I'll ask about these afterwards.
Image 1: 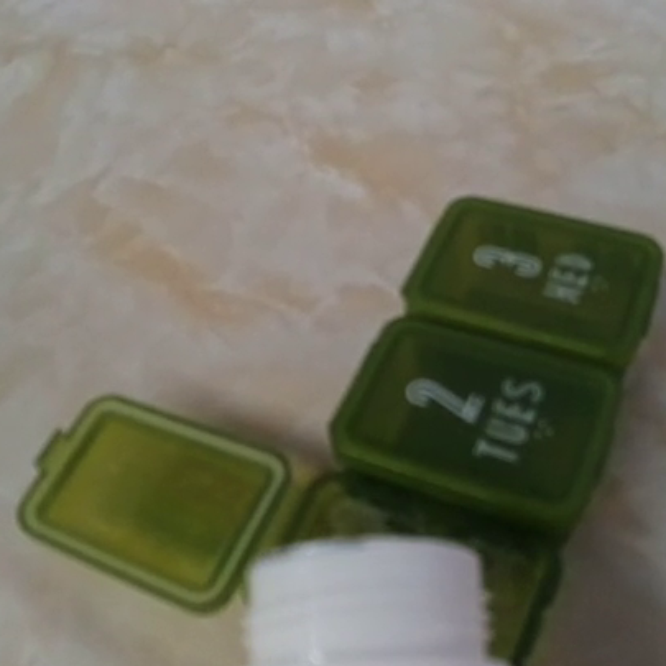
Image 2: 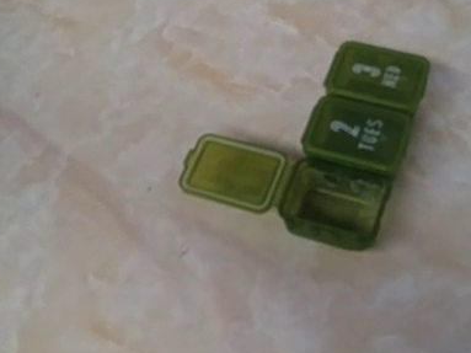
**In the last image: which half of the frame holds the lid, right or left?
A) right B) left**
A) right

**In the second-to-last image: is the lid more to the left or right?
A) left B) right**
B) right

